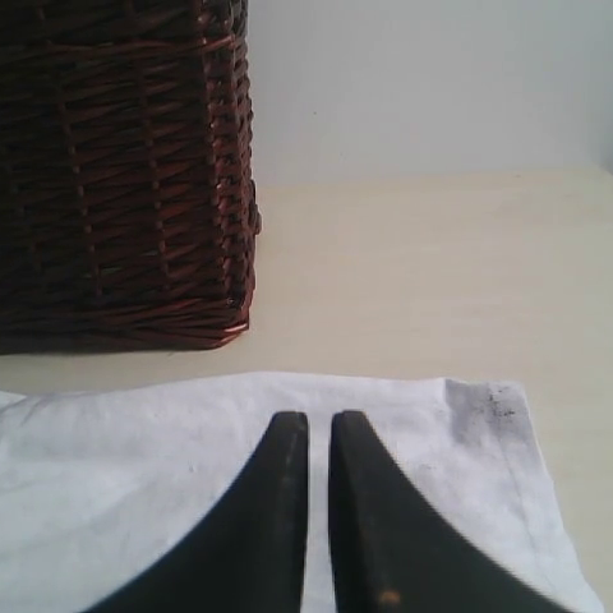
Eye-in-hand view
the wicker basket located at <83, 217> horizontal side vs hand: Left.
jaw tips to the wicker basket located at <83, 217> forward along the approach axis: 28.6 cm.
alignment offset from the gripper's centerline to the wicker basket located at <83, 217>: Left 14.2 cm, down 2.9 cm.
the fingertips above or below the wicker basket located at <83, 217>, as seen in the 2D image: Below.
